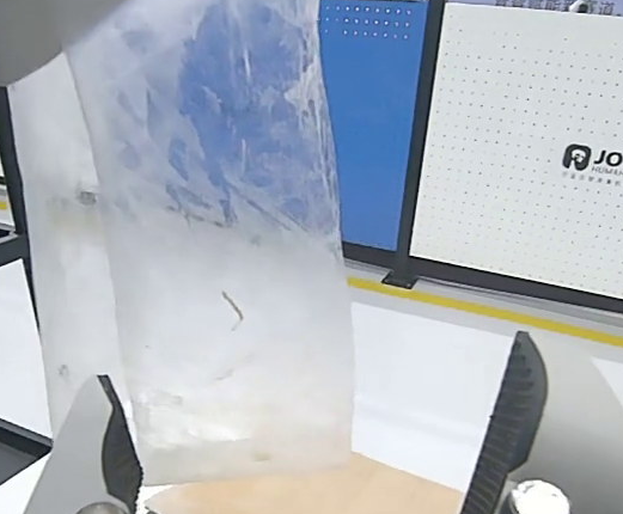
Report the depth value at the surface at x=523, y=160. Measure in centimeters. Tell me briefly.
Measured from the camera, the surface at x=523, y=160 is 218.3 cm away.
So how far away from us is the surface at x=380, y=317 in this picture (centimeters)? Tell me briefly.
In this image, the depth of the surface at x=380, y=317 is roughly 205.8 cm.
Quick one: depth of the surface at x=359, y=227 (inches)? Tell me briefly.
From the lens, the surface at x=359, y=227 is about 98.7 in away.
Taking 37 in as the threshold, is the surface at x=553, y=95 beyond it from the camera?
yes
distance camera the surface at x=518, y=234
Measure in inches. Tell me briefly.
The range from the camera to the surface at x=518, y=234 is 88.9 in.
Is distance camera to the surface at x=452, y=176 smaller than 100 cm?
no
